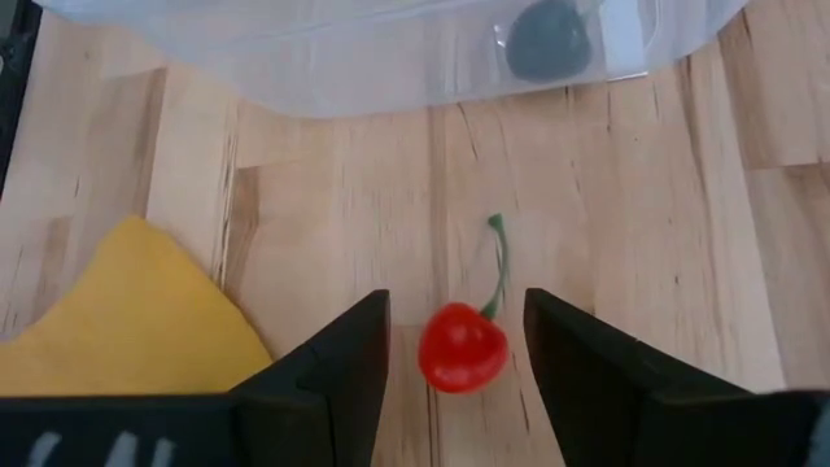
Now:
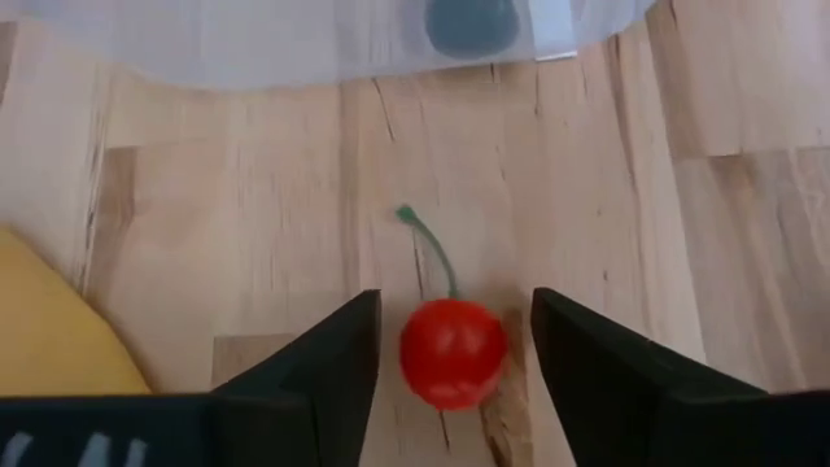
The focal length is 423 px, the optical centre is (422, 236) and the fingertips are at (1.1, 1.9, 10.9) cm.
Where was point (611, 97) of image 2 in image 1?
[682, 113]
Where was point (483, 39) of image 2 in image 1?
[557, 66]
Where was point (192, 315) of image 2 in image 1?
[307, 307]
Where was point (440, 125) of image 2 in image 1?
[518, 142]
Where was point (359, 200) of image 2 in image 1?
[447, 210]
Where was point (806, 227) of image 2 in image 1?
out of view
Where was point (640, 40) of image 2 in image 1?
[712, 58]
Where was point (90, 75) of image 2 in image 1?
[222, 108]
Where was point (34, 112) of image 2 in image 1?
[180, 140]
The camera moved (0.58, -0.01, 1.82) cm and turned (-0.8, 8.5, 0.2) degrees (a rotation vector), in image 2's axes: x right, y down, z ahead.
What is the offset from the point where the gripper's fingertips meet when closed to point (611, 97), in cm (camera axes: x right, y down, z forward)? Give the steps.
In image 1: (682, 113)
Lens distortion: small
Corrected for the turn = (682, 113) rotated by (0.8, -8.5, -0.2) degrees = (603, 115)
Shift in y = 115 − 97 = 18 px
Pixels from centre = 115 − 236 = -121 px
Depth = (focal length × move down − pixels from centre × move ahead) ÷ shift = (423 × (-0.01) − (-121) × 1.82) ÷ 18 = (-4.23 − (-220.22)) ÷ 18 = 215.99 ÷ 18 = 12.0 cm
Right of the camera = (x − centre x) × depth ÷ focal length = (611 − 422) × 12.0 ÷ 423 = 5.4 cm
Down from the camera = (y − centre y) × depth ÷ focal length = (97 − 236) × 12.0 ÷ 423 = -3.9 cm
Offset = (right, down, depth) − fingertips = (5.4, -3.9, 12.0) − (1.1, 1.9, 10.9) = (4.3, -5.8, 1.1) cm
Between the fingers? no
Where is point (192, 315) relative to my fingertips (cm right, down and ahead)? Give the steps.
In image 1: (307, 307)
Lens distortion: small
Corrected for the turn = (307, 307) rotated by (0.8, -8.5, -0.2) degrees = (237, 305)
Shift in x = 237 − 192 = 45 px
Pixels from centre = 237 − 422 = -185 px
Depth = (focal length × move right − pixels from centre × move ahead) ÷ shift = (423 × 0.58 − (-185) × 1.82) ÷ 45 = (245.34 − (-336.7)) ÷ 45 = 582.04 ÷ 45 = 12.9 cm
Right of the camera = (x − centre x) × depth ÷ focal length = (192 − 422) × 12.9 ÷ 423 = -7.0 cm
Down from the camera = (y − centre y) × depth ÷ focal length = (315 − 236) × 12.9 ÷ 423 = 2.4 cm
Offset = (right, down, depth) − fingertips = (-7.0, 2.4, 12.9) − (1.1, 1.9, 10.9) = (-8.1, 0.5, 2.0) cm
Between the fingers? no
